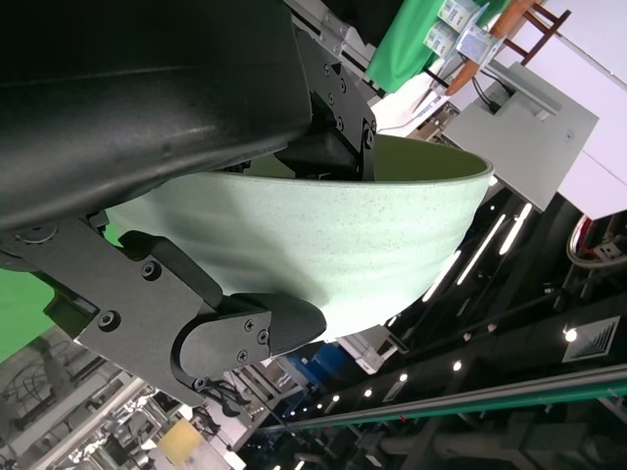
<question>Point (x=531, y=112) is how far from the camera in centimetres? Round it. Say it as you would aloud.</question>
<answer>One hundred twenty-three centimetres.</answer>
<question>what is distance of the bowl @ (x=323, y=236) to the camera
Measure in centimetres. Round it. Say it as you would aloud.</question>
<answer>Twelve centimetres.</answer>
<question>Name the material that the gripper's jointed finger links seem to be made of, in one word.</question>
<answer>Metal</answer>
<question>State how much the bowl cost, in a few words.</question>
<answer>Can't tell from the photo.</answer>
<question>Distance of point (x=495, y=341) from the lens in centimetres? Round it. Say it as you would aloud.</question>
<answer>Five hundred twenty-nine centimetres.</answer>
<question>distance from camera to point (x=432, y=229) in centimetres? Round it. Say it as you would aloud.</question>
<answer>Thirteen centimetres.</answer>
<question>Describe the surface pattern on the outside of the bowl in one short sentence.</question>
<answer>The outside of the bowl is pale with tiny speckles and faint horizontal ridges.</answer>
